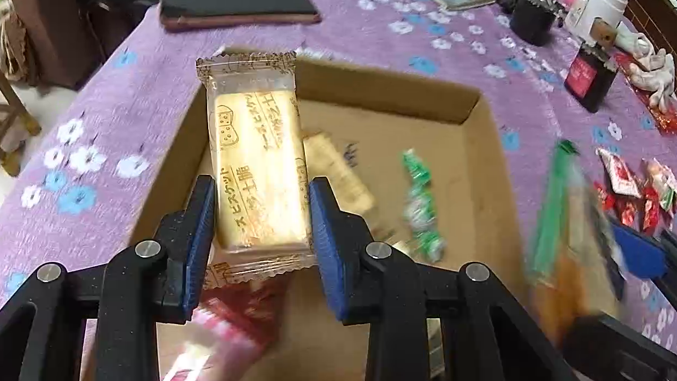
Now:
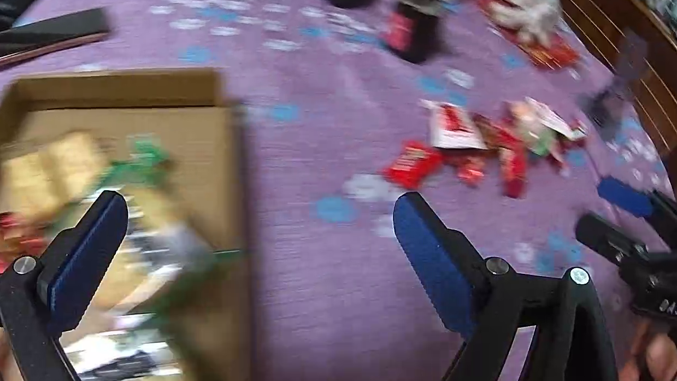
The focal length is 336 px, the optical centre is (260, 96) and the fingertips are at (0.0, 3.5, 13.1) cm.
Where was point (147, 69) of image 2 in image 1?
[406, 74]
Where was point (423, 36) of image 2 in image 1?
[598, 88]
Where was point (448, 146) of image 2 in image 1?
[621, 192]
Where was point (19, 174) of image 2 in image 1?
[240, 168]
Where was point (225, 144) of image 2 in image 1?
[493, 169]
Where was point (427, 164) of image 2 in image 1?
[605, 204]
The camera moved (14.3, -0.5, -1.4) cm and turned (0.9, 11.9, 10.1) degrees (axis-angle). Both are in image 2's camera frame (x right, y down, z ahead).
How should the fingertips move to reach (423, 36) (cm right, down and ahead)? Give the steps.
Same point in image 1: (598, 88)
Lens distortion: too large to triangulate
Depth by eye ≈ 29.9 cm
Right of the camera ≈ 16.0 cm
Down from the camera ≈ -5.9 cm
Offset = (right, down, depth) − fingertips = (16.0, -5.9, 29.9) − (0.0, 3.5, 13.1) = (16.0, -9.4, 16.8) cm
Would the fingertips close on that exact spot? no
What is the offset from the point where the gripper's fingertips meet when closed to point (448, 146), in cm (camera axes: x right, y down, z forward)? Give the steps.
Same point in image 1: (621, 192)
Lens distortion: too large to triangulate
Depth by eye ≈ 22.2 cm
Right of the camera ≈ 14.1 cm
Down from the camera ≈ 3.7 cm
Offset = (right, down, depth) − fingertips = (14.1, 3.7, 22.2) − (0.0, 3.5, 13.1) = (14.1, 0.2, 9.1) cm
Would the fingertips close on that exact spot? no
